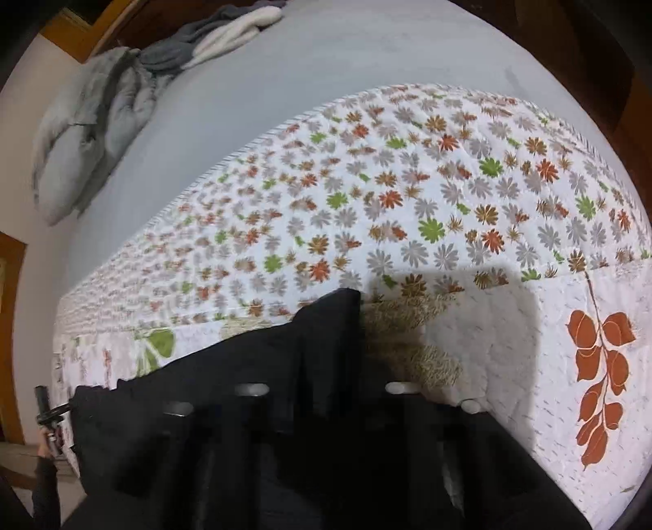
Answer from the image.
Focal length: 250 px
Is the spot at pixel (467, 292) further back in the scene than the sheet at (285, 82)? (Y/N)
N
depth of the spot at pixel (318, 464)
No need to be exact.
5 centimeters
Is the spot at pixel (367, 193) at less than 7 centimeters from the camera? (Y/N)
N
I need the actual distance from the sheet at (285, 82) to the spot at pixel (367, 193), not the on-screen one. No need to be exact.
22 centimeters
